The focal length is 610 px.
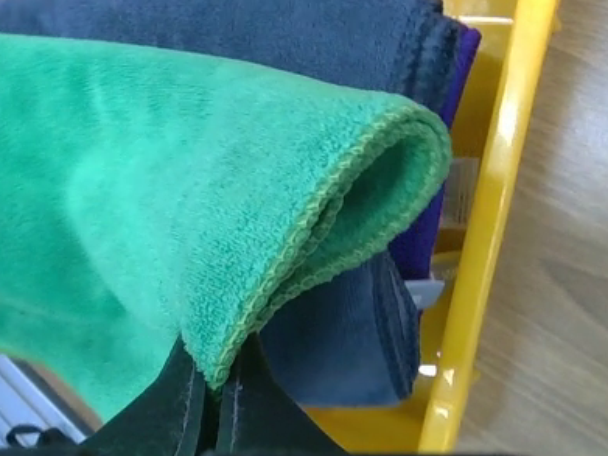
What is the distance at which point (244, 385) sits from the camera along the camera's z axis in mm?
103

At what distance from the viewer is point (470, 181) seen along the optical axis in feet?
0.840

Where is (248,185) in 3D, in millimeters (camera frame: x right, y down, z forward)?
(-11, -8, 119)

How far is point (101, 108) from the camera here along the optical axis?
159 mm

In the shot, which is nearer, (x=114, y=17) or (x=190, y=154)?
(x=190, y=154)

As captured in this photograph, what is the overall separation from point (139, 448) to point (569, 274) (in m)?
0.235

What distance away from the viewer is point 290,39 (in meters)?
0.200

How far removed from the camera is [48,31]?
27.3cm

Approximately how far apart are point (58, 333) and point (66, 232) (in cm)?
3.7

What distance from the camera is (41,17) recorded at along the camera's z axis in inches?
10.93

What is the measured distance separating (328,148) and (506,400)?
0.210 m

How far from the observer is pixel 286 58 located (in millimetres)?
200

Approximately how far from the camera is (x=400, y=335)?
19.3 centimetres

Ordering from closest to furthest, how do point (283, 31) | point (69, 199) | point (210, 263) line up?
1. point (210, 263)
2. point (69, 199)
3. point (283, 31)

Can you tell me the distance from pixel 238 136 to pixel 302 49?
80 millimetres

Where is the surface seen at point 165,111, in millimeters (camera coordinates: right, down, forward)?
(-33, -28, 146)

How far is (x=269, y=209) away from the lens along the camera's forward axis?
112 millimetres

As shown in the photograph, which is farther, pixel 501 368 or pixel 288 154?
pixel 501 368

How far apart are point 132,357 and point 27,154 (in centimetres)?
6.7

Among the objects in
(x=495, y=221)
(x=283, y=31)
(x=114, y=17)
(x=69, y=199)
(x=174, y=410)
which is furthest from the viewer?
(x=114, y=17)

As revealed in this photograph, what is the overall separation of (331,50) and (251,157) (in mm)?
83

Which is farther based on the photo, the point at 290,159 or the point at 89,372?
the point at 89,372

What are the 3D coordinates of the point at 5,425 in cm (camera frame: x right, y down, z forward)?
(-23.0, 15.2, 44.3)
